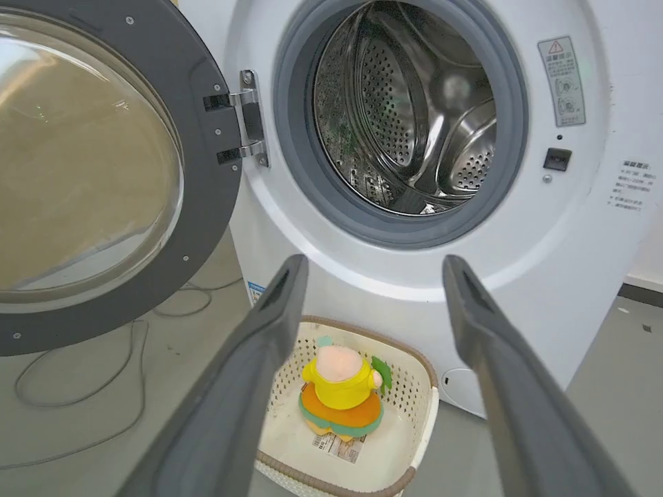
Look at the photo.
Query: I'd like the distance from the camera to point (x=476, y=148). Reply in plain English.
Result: From the lens, point (x=476, y=148) is about 73 centimetres away.
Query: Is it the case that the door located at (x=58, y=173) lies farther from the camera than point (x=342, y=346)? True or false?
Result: false
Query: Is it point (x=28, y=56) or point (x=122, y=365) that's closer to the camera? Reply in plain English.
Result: The nearer to the camera, of point (x=28, y=56) and point (x=122, y=365), is point (x=28, y=56).
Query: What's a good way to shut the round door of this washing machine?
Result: Swing it gently on its hinge until it latches
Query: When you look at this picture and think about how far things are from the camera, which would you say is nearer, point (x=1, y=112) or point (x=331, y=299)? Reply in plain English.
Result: Comparing point (x=1, y=112) with point (x=331, y=299), the nearer to the camera is point (x=1, y=112).
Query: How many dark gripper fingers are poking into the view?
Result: Two
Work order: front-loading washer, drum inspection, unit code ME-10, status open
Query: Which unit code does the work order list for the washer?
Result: The work order lists unit code ME-10.
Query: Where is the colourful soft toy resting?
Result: The toy is in a pale basket with small holes, in front of the washing machine.
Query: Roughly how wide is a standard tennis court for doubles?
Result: About 11 metres
